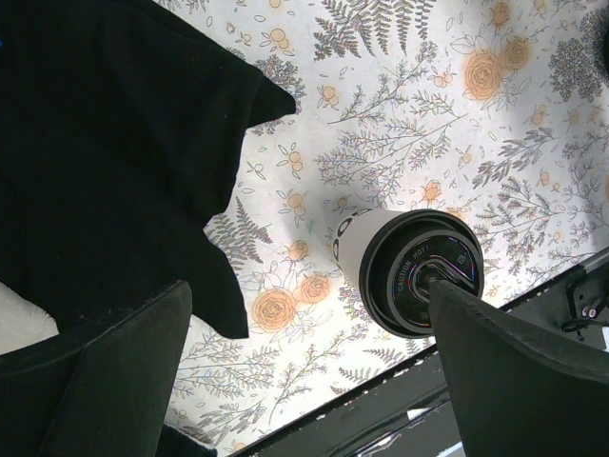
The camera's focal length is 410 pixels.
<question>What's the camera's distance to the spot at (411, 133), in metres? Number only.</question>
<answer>0.370</answer>
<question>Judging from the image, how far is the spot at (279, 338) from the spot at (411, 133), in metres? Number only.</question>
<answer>0.222</answer>
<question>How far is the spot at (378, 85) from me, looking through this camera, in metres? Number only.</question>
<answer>0.353</answer>
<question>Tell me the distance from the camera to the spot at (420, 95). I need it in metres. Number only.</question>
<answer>0.365</answer>
